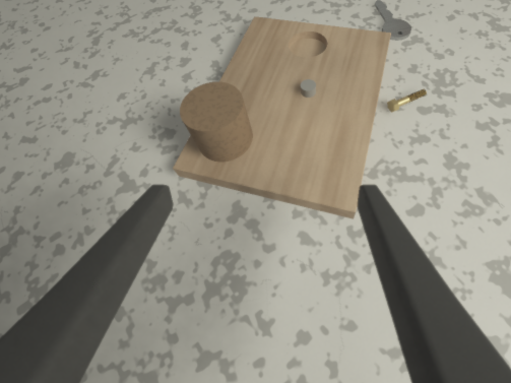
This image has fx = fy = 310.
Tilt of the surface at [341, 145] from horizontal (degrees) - 0 deg
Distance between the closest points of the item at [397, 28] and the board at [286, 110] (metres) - 0.006m
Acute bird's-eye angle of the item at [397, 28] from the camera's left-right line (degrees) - 89 deg
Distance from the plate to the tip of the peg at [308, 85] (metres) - 0.006m
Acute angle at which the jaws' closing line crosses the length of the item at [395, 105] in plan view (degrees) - 25 deg
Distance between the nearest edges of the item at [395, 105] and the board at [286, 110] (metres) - 0.007m
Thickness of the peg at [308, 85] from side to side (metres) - 0.010m
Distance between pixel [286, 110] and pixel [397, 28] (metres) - 0.122m
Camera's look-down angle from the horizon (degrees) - 63 deg
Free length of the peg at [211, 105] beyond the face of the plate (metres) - 0.031m
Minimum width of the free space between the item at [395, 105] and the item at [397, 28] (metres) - 0.057m
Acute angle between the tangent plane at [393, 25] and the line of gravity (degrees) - 90 deg
